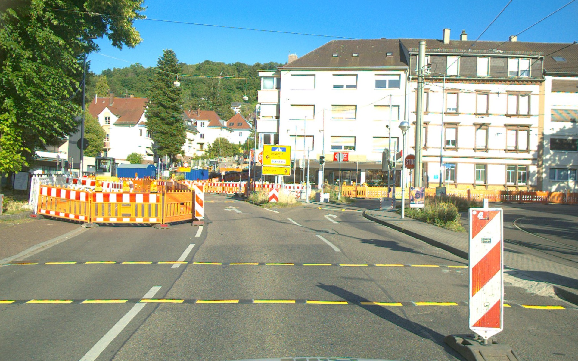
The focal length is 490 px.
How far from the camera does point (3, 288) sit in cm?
679

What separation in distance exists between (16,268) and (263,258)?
430 cm

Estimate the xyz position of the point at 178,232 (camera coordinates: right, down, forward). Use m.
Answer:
(-3.25, 1.49, 13.73)

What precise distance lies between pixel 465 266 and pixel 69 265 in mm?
7141

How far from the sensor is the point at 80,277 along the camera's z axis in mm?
7523

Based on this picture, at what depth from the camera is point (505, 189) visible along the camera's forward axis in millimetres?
41481

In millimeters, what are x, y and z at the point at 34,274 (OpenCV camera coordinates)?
(-4131, 1480, 7754)

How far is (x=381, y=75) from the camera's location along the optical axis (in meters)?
48.5

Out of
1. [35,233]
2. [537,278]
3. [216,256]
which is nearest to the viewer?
[537,278]

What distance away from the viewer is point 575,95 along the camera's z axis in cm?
4760

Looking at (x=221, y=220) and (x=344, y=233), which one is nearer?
(x=344, y=233)

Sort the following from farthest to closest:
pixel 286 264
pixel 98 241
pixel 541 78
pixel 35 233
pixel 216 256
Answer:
pixel 541 78
pixel 35 233
pixel 98 241
pixel 216 256
pixel 286 264

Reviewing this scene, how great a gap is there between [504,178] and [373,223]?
34.5m

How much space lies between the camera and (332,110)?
49.2 m

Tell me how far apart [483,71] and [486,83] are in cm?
119

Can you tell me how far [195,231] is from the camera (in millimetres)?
14253

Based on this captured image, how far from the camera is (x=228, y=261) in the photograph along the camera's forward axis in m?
9.14

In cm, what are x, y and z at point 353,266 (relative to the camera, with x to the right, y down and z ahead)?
(107, 152, 870)

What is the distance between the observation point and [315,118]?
162 feet

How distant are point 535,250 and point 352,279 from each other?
7.13 metres

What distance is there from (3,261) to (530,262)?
9.82 m

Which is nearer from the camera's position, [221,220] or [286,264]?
[286,264]

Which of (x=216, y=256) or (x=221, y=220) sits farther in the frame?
(x=221, y=220)
